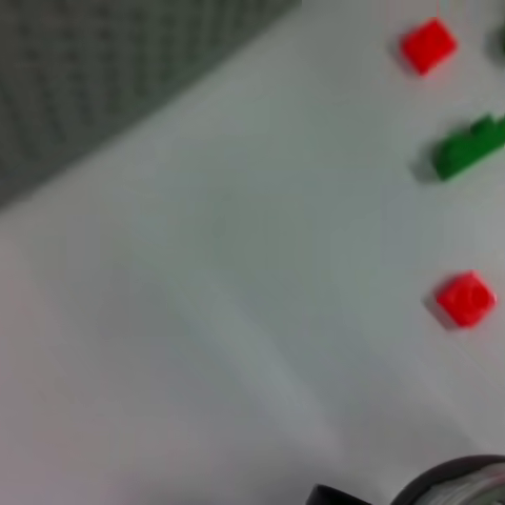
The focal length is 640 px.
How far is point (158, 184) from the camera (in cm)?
24.6
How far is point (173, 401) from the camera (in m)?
0.23
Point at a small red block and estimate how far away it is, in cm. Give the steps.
Position in the image: (429, 44)
Edge pixels: (416, 30), (440, 61)
Apparent size = √((440 - 416)² + (61 - 30)²) = 39 px
Actual size ≈ 1.6 cm
Distance = focal length · actual size / apparent size = 640 · 1.6 / 39 = 26.3 cm
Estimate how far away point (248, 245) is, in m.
0.25
